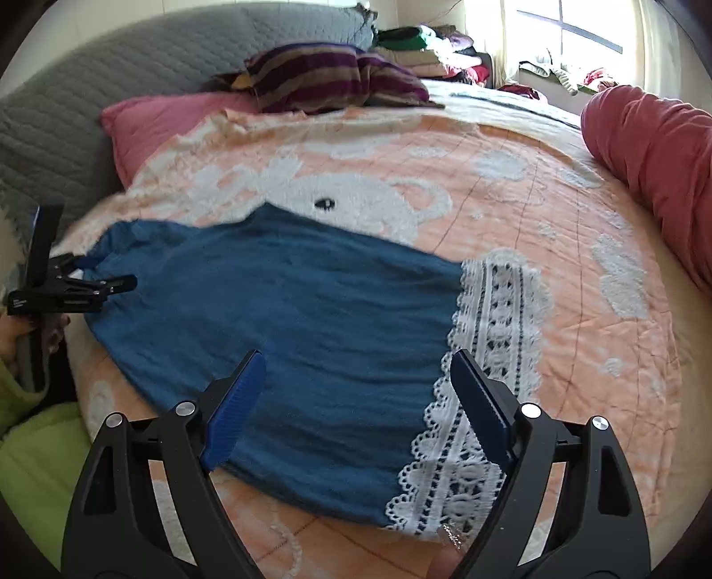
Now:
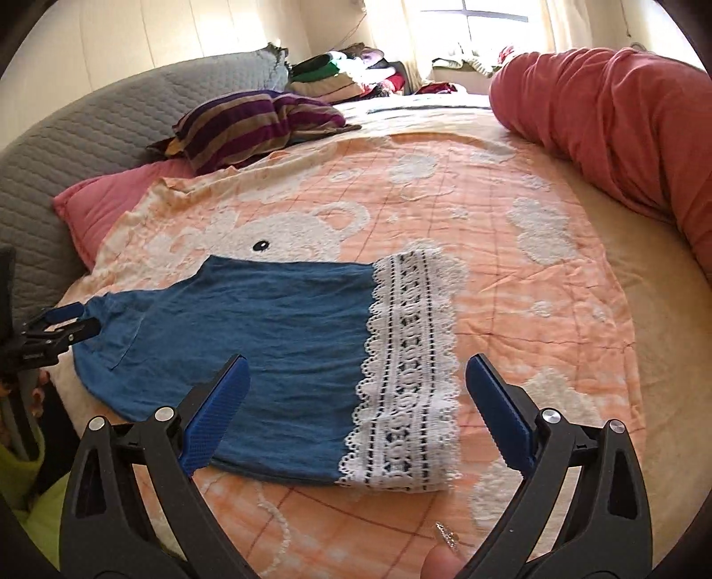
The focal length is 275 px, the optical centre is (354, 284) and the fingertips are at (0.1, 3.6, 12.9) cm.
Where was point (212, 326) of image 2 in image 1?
[252, 287]
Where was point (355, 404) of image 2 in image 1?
[417, 429]
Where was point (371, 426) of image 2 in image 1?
[436, 469]
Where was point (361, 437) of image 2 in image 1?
[420, 477]
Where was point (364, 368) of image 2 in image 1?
[436, 388]
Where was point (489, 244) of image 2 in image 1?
[575, 276]
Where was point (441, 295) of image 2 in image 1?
[533, 324]
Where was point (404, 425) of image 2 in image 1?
[477, 478]
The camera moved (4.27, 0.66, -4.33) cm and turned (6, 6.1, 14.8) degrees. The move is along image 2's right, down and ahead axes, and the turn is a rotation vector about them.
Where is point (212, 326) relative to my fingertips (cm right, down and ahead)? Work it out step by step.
Match in image 1: (252, 287)
Lens distortion: too large to triangulate
Depth ≈ 25.3 cm
Right of the camera ≈ -14.7 cm
Down from the camera ≈ 4.4 cm
Offset = (right, down, depth) - fingertips = (-14.7, 4.4, 25.3) - (0.1, 3.6, 12.9) = (-14.8, 0.8, 12.4) cm
Between the fingers? no
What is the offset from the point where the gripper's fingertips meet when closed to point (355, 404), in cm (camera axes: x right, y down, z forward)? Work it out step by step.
Match in image 1: (417, 429)
Lens distortion: too large to triangulate
Depth ≈ 17.1 cm
Right of the camera ≈ 0.0 cm
Down from the camera ≈ 8.0 cm
Offset = (right, down, depth) - fingertips = (0.0, 8.0, 17.1) - (0.1, 3.6, 12.9) = (-0.1, 4.4, 4.2) cm
Between the fingers? no
